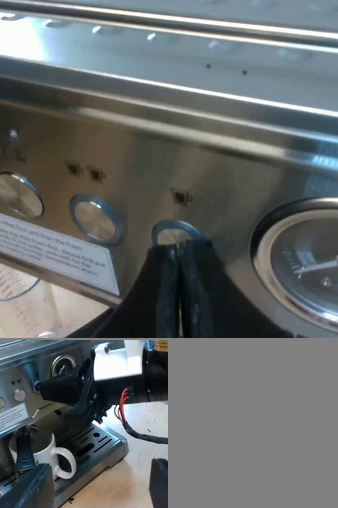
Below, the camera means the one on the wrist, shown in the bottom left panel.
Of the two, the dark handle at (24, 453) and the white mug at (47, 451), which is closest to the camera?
The dark handle, it seems.

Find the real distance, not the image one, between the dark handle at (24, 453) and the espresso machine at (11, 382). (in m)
They're about 0.100 m apart.

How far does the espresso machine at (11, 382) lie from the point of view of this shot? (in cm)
The espresso machine at (11, 382) sits about 26.3 cm away.

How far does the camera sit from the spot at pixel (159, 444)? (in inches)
Somewhere near 22.9 in.

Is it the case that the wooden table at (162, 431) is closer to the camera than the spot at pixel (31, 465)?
no

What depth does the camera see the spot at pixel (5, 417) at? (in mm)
The spot at pixel (5, 417) sits about 279 mm away.

